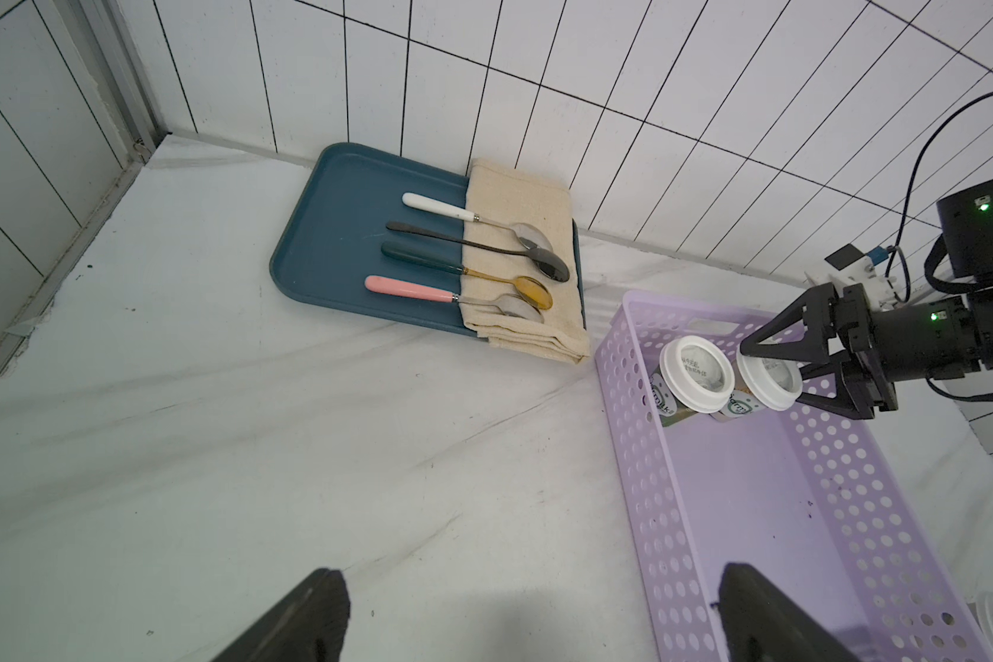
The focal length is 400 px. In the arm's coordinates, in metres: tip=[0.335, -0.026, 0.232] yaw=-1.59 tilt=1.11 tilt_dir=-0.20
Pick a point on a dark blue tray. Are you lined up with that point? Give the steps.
Dark blue tray: pixel (326, 254)
Going straight down, the gripper lands at: (409, 626)
Error right in the picture ≈ -0.125 m
Error up in the picture ≈ 0.289 m
Picture right, in the arm's axes = (cos(yaw), sin(yaw)) = (cos(-1.59), sin(-1.59)) = (-0.019, -1.000)
Picture up, in the arm's axes = (-sin(yaw), cos(yaw)) = (1.000, -0.019)
Move = error right × picture right + error up × picture up = -0.125 × (-0.019, -1.000) + 0.289 × (1.000, -0.019) = (0.291, 0.120) m
Goal = tip + move = (0.335, -0.026) + (0.291, 0.120) = (0.626, 0.094) m
Distance to move = √(0.291² + 0.120²) = 0.315 m
Lined up (within 0.02 m)? 0.315 ≥ 0.02, so no
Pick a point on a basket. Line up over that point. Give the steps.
Basket: pixel (771, 491)
Going straight down, the gripper lands at: (409, 626)
Error right in the picture ≈ 0.361 m
Error up in the picture ≈ 0.119 m
Picture right, in the arm's axes = (cos(yaw), sin(yaw)) = (cos(-1.59), sin(-1.59)) = (-0.019, -1.000)
Picture up, in the arm's axes = (-sin(yaw), cos(yaw)) = (1.000, -0.019)
Move = error right × picture right + error up × picture up = 0.361 × (-0.019, -1.000) + 0.119 × (1.000, -0.019) = (0.112, -0.363) m
Goal = tip + move = (0.335, -0.026) + (0.112, -0.363) = (0.447, -0.389) m
Distance to move = √(0.112² + (-0.363)²) = 0.380 m
Lined up before the move (within 0.02 m)? 0.380 ≥ 0.02, so no
